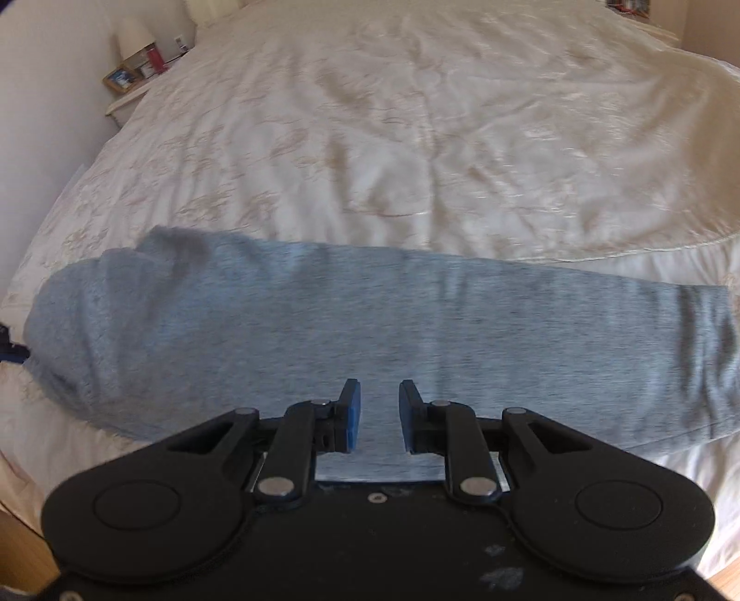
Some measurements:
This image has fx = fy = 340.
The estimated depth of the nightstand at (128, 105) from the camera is 122.7 centimeters.
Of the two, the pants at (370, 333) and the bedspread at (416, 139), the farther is the bedspread.
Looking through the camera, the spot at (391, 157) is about 37.2 centimeters away.
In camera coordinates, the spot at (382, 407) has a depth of 24.6 centimeters.
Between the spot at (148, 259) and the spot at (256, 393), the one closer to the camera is the spot at (256, 393).
